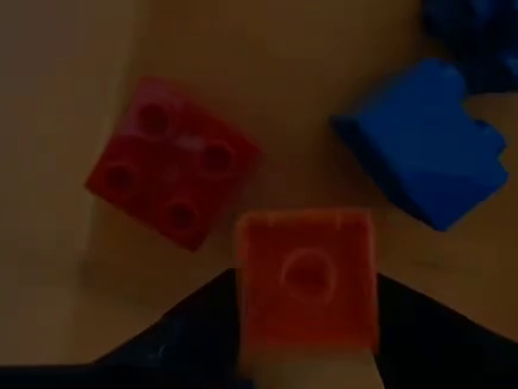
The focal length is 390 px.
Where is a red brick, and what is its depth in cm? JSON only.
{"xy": [171, 162], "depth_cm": 9.4}
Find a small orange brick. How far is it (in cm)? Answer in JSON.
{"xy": [305, 278], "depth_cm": 7.9}
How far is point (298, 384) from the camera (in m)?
0.131
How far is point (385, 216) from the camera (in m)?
0.118
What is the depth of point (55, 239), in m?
0.117
